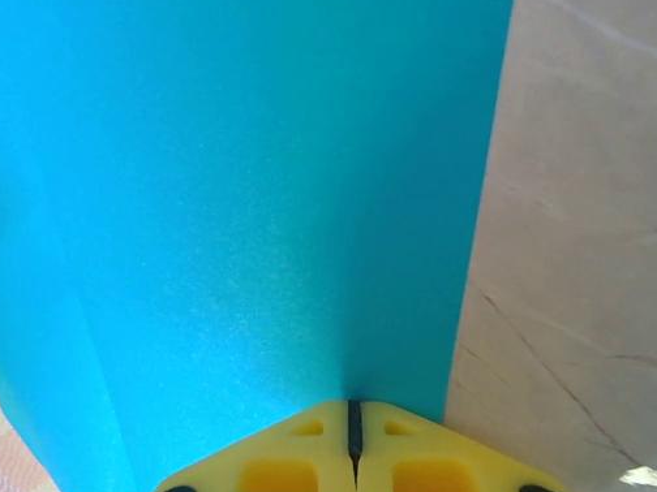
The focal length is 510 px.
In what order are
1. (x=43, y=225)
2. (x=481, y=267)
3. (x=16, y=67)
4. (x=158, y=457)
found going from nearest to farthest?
(x=481, y=267) → (x=16, y=67) → (x=43, y=225) → (x=158, y=457)

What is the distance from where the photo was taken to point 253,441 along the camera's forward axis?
7.6 centimetres

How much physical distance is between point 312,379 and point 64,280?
0.249 feet

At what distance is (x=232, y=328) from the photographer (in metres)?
0.10

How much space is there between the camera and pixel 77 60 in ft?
0.30

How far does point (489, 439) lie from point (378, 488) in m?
0.02

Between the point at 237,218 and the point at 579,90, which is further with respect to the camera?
the point at 237,218

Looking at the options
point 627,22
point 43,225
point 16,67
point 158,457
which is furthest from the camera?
point 158,457

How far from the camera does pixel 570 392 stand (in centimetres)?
6.7

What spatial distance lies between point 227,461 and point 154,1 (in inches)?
2.62

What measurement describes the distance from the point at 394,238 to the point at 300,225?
0.02 meters

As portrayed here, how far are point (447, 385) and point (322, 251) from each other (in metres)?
0.03

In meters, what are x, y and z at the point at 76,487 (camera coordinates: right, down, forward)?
(-0.097, 0.094, 0.202)

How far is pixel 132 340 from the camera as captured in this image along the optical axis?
0.412 ft

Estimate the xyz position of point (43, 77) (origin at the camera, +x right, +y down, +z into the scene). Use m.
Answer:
(-0.054, -0.032, 0.098)

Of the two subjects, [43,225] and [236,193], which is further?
[43,225]

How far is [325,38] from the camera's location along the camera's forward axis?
0.205 ft

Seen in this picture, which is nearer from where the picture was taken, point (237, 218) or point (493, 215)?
point (493, 215)

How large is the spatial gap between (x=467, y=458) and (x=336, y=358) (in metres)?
0.03

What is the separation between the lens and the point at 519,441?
0.08 metres

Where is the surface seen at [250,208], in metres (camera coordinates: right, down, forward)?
(-0.012, -0.006, 0.083)

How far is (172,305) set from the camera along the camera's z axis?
0.356ft

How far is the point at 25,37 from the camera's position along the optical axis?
3.75 inches
